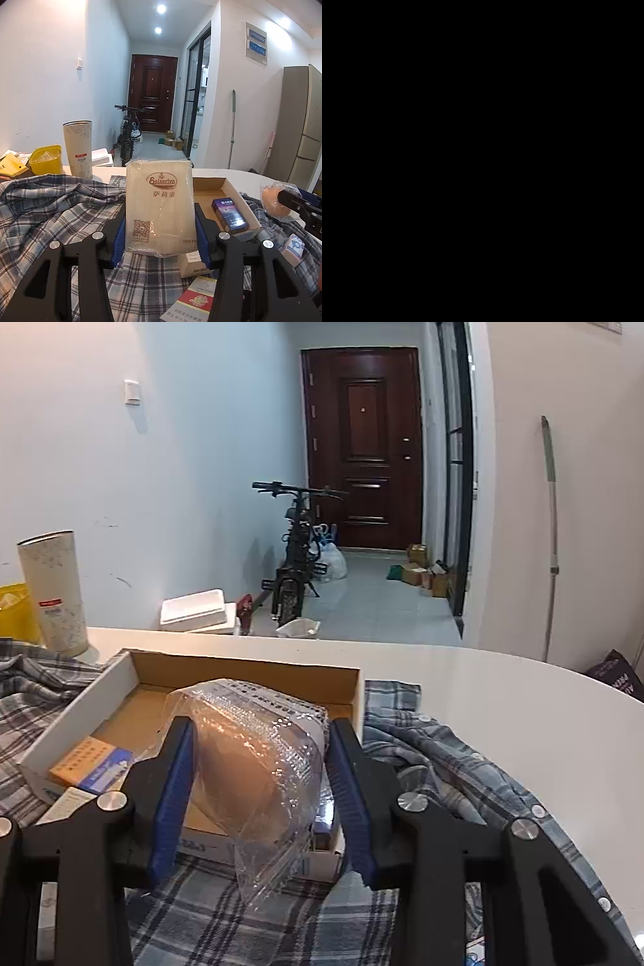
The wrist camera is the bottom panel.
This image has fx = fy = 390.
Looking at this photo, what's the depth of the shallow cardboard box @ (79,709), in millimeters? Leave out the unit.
293
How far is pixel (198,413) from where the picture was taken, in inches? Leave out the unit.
61.1
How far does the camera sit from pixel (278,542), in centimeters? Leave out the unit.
303.8
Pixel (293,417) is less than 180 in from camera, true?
yes
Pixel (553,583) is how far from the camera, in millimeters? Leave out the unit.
1267
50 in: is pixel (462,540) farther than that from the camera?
yes
